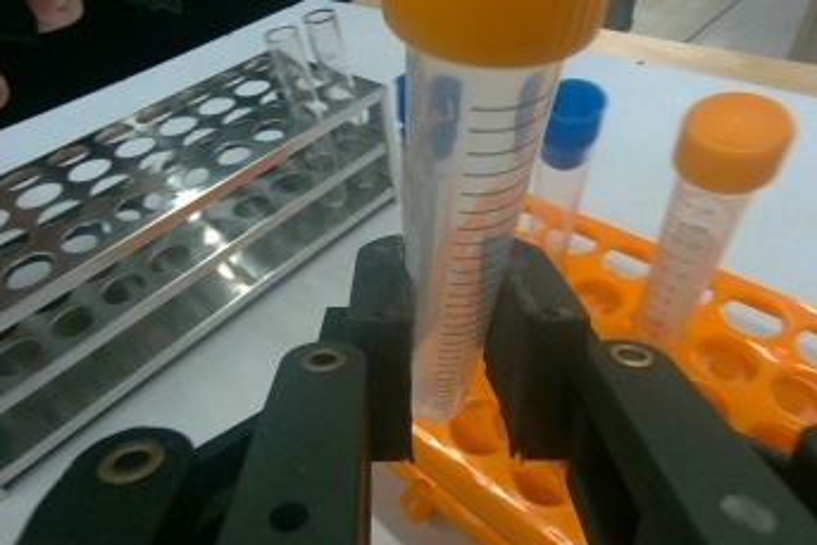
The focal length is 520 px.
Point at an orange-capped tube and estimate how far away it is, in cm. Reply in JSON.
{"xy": [737, 132], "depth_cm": 10.5}
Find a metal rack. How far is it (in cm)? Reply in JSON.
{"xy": [91, 258], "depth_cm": 19.2}
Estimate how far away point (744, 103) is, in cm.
10.8
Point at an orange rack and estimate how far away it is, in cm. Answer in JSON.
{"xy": [789, 367], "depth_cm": 15.6}
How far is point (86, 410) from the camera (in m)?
0.218
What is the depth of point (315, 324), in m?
0.253
